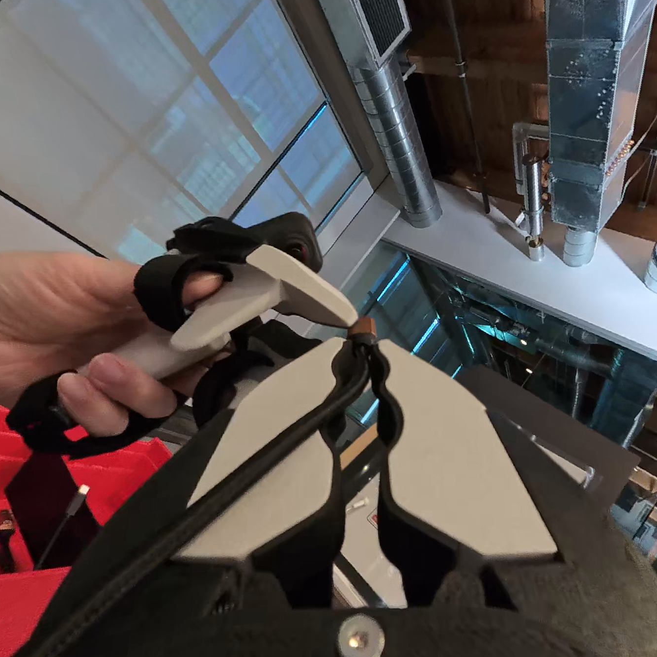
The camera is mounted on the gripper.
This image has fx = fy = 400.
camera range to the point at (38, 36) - 89.4 in
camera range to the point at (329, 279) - 149.8 in
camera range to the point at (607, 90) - 67.2 in
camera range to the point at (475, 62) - 100.3 in
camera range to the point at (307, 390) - 4.0 in
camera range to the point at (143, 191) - 112.1 in
